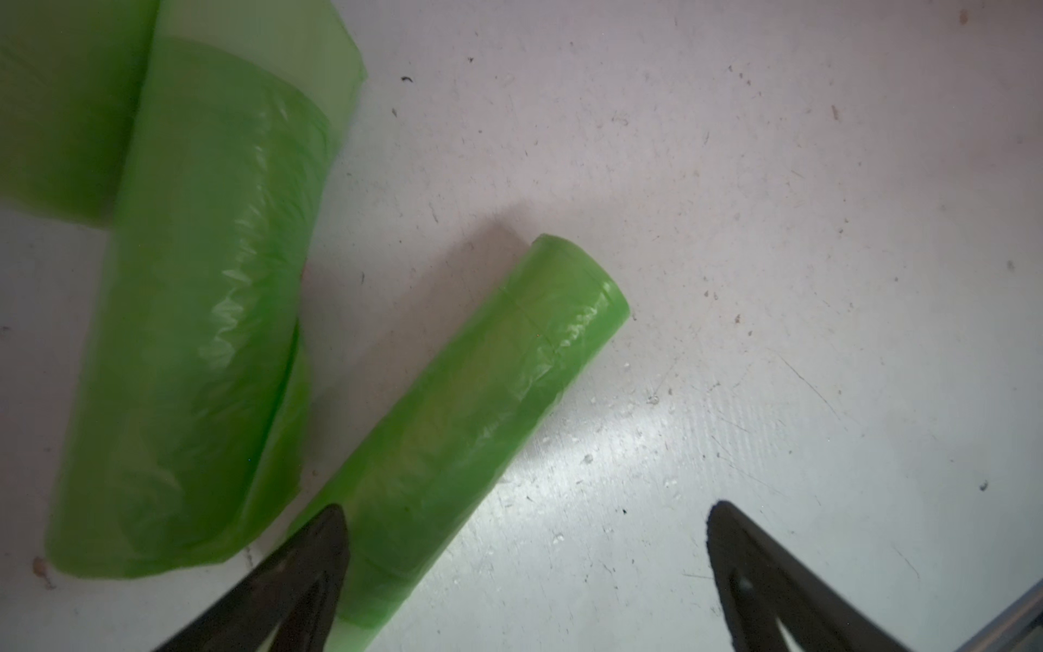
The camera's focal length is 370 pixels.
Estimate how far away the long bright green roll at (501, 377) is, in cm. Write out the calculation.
Real size ~ 10.5 cm
Edges: (351, 559), (596, 263)
Size in pixels = sqrt((596 - 351)**2 + (559 - 263)**2) = 384 px
Distance from the camera = focal length * real size / size in pixels = 370 * 10.5 / 384 = 10.1 cm
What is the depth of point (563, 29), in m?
0.148
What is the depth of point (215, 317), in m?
0.090
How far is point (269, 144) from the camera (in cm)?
9.3
